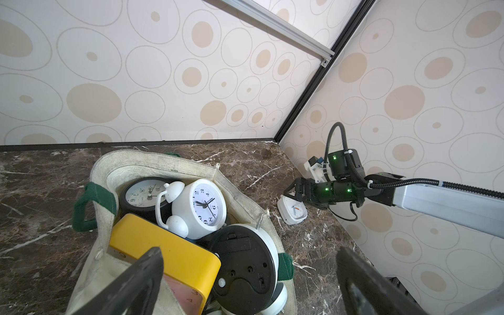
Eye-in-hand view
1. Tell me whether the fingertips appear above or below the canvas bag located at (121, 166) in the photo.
below
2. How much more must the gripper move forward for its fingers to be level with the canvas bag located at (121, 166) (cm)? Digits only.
18.4
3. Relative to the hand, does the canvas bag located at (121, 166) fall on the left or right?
left
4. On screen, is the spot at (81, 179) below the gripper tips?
no
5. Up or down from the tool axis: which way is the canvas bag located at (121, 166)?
down
